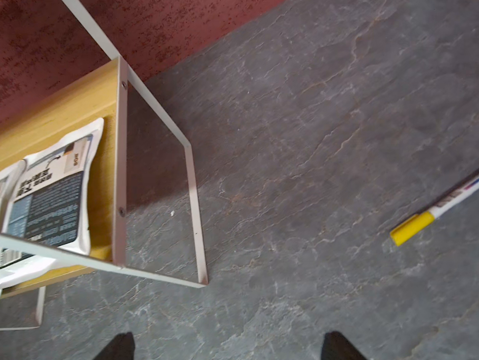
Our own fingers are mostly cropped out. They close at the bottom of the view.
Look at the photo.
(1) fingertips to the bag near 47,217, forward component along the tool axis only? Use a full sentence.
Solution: The bag near 47,217 lies ahead of the gripper tips, along the gripper axis, by 0.106 m.
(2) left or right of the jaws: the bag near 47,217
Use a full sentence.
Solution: Compared with the jaws, the bag near 47,217 is off to the left.
